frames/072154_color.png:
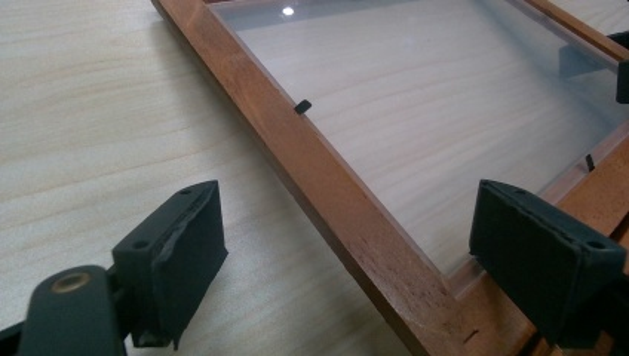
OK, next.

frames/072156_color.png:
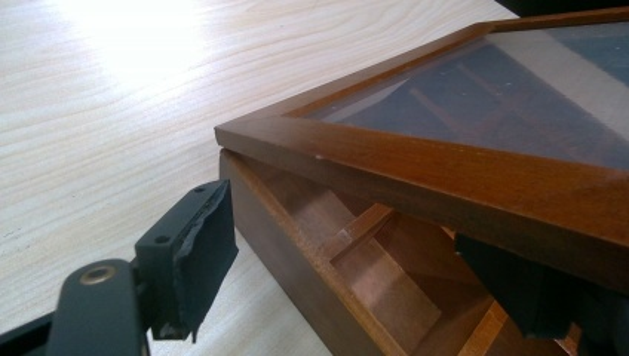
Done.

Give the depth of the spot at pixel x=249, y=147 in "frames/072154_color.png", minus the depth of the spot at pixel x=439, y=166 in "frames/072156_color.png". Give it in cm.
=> 6.5
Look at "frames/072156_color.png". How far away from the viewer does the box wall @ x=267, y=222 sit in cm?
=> 13.9
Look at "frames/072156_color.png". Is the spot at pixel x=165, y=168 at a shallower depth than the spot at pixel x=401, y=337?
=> nope
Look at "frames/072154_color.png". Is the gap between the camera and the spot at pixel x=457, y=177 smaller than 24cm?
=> yep
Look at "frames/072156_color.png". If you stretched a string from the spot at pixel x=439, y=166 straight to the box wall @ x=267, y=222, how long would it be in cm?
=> 8.3
